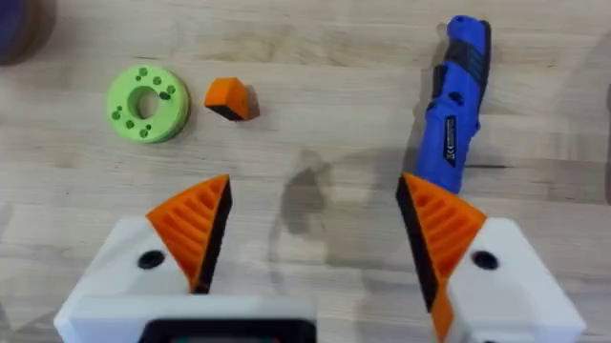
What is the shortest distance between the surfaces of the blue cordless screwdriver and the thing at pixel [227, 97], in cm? Approx. 18.3 centimetres.
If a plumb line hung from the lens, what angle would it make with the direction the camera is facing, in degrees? Approx. 4 deg.
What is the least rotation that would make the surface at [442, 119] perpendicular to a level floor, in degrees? Approx. 66 deg.
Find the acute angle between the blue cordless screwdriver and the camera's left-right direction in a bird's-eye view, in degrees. Approx. 77 deg.
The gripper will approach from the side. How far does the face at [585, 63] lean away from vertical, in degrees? Approx. 90 deg.
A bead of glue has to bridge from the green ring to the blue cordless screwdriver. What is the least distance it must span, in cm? Approx. 25.4 centimetres.
